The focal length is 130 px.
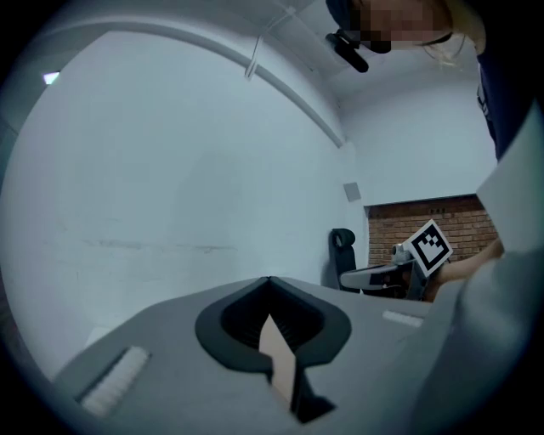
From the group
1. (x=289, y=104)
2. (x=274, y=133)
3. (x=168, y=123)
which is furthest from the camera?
(x=289, y=104)

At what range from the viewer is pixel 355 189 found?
122.2 centimetres

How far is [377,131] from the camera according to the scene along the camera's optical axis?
113.3 centimetres

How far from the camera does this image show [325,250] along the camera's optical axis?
914 millimetres

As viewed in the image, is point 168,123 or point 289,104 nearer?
point 168,123

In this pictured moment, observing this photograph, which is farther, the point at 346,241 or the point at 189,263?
the point at 346,241

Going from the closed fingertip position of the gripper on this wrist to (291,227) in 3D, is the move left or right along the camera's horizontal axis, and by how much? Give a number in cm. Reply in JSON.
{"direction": "right", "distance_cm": 11.7}

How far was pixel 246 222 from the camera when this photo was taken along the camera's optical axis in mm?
522

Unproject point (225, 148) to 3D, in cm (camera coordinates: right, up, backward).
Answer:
(-17.8, 27.6, -48.0)

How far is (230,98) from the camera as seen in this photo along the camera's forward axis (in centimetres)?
49.5

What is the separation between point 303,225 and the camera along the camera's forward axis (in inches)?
29.64

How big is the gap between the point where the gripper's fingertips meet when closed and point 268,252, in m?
0.48

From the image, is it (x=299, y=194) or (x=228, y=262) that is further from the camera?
(x=299, y=194)

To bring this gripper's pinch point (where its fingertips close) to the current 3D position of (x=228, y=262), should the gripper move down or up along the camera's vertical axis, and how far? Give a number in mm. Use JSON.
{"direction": "down", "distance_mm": 124}

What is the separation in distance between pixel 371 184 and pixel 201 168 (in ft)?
5.27

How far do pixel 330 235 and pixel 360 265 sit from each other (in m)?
0.64

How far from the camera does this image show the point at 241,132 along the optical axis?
20.95 inches

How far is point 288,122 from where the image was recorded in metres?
0.77

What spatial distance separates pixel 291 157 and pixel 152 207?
0.74 m

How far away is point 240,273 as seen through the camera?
48.2 centimetres

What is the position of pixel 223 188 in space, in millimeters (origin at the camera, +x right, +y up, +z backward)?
(-172, 103, -470)

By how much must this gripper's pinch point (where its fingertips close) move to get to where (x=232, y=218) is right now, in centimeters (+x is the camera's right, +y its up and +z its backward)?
(-14.8, 4.0, -37.3)

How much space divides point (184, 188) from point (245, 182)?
24.2cm

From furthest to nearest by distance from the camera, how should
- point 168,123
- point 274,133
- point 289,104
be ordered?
point 289,104
point 274,133
point 168,123

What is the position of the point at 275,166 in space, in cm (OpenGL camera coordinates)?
(3.6, 25.5, -65.2)

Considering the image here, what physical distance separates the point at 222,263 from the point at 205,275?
7.4cm

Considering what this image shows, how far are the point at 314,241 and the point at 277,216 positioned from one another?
1.217ft
